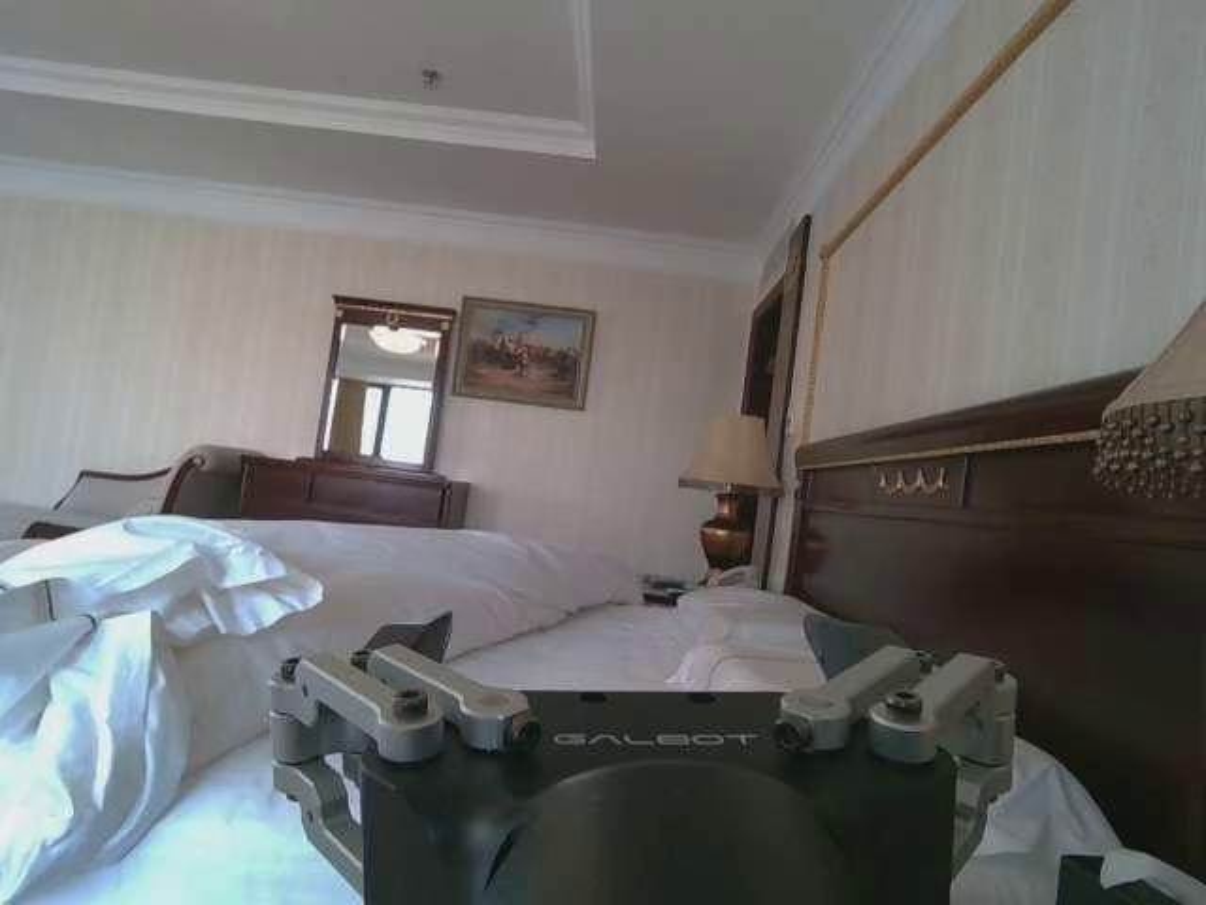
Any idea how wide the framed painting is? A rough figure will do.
It's about 76 centimeters across.

